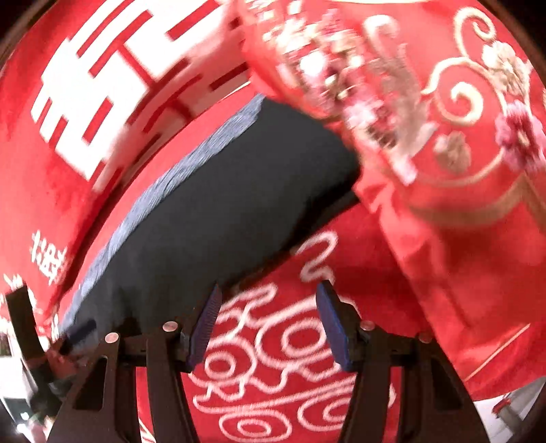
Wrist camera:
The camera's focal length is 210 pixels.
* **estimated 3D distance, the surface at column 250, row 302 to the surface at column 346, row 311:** 9.1 centimetres.
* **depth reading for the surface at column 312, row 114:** 13.2 centimetres.
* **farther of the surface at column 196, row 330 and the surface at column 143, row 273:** The surface at column 143, row 273.
